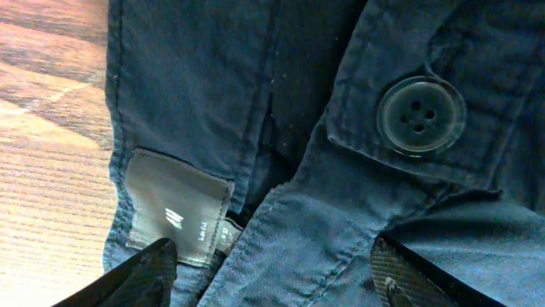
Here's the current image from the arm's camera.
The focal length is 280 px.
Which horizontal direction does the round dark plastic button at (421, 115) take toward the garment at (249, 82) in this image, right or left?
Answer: left
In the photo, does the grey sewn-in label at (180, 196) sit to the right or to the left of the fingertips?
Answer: left
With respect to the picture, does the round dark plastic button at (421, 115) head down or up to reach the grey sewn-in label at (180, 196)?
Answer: down
